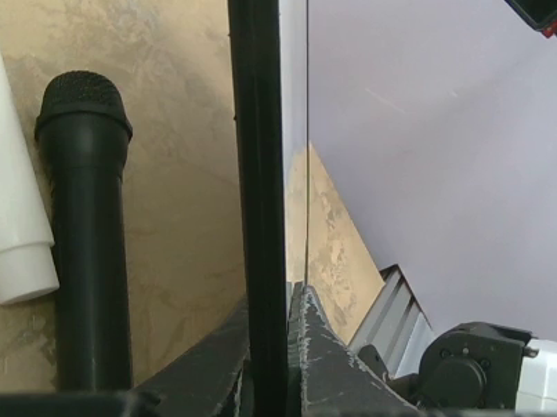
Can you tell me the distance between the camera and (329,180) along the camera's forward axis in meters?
0.66

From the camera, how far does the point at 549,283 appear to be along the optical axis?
630mm

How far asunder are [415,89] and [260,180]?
0.60 m

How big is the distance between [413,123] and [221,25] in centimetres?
25.1

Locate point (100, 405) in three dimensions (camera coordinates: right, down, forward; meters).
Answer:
(-0.013, 0.014, 0.040)

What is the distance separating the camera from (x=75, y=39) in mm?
369

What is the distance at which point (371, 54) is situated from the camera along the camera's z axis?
64.3cm

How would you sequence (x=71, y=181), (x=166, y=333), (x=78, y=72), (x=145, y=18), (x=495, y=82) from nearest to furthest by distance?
(x=71, y=181) < (x=78, y=72) < (x=166, y=333) < (x=145, y=18) < (x=495, y=82)

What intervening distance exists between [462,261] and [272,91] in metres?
0.64

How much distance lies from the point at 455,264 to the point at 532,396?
34.3 cm

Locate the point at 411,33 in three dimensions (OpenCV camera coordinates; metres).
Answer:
(0.155, -0.204, 0.619)

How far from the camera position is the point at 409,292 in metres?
0.70

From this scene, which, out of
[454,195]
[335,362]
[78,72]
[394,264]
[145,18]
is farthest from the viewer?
[394,264]

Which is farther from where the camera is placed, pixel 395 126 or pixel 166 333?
pixel 395 126

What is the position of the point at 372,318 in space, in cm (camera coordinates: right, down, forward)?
(10.1, 11.8, 57.2)

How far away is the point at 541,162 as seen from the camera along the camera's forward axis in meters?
0.60

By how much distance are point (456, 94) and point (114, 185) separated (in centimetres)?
45.8

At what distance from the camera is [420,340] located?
65.7 centimetres

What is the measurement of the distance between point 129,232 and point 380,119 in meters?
0.41

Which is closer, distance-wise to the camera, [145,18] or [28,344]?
[28,344]

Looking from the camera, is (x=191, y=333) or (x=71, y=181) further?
(x=191, y=333)

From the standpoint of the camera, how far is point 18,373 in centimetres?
24.0

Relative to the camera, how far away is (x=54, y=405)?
0.131 ft
